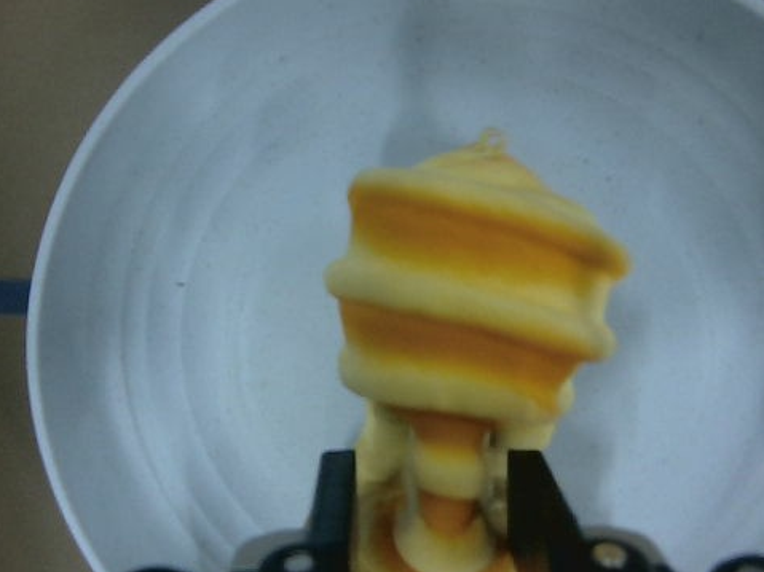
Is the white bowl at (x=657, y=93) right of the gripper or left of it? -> right
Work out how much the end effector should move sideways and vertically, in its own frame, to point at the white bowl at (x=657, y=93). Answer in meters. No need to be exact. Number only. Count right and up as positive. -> 0.05, 0.09
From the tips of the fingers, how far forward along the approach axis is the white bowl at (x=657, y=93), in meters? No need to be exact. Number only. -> 0.02
